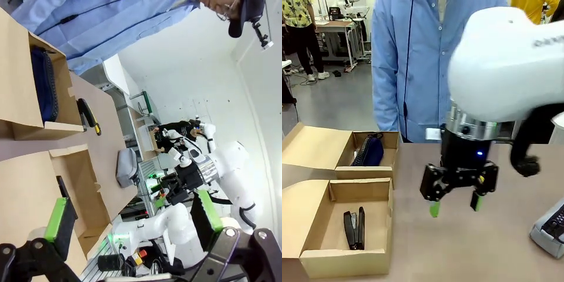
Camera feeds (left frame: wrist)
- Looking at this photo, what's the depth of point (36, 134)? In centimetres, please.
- Around 41 centimetres.
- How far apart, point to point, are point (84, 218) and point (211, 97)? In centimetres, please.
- Estimated: 326 centimetres.
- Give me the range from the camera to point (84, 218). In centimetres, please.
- Roughly 57 centimetres from the viewpoint.
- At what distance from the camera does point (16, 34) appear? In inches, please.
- It's about 13 inches away.
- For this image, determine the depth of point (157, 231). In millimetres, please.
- 982 millimetres.
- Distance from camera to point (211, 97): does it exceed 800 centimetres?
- No.
